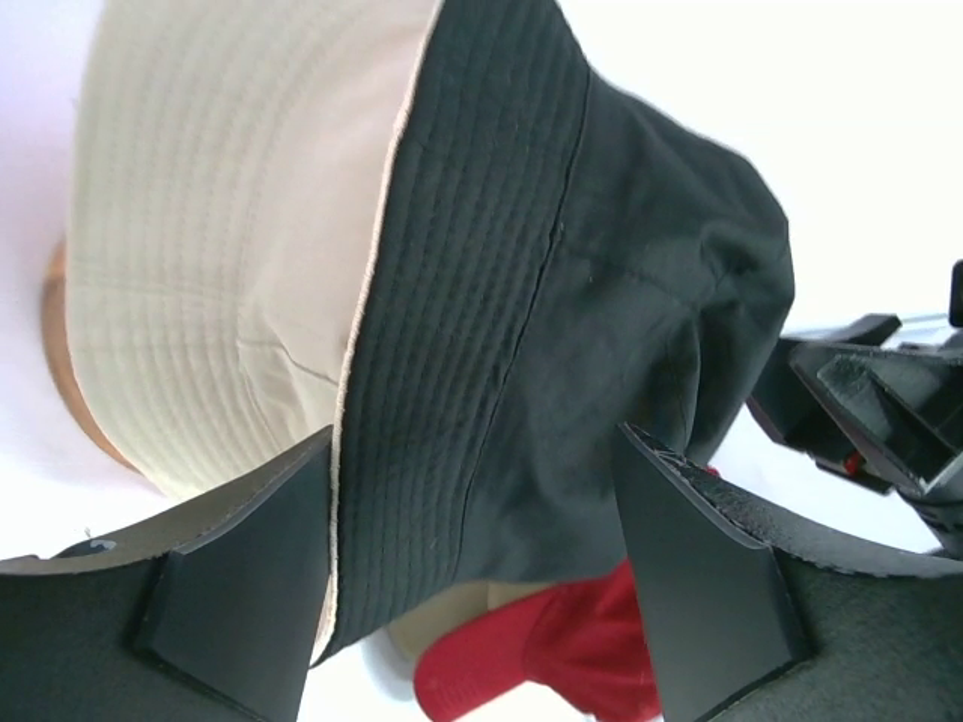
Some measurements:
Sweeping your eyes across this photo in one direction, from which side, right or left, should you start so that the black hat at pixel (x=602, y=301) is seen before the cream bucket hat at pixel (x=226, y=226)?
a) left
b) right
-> b
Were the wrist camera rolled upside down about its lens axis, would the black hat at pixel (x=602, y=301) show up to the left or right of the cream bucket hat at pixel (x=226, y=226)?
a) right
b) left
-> b
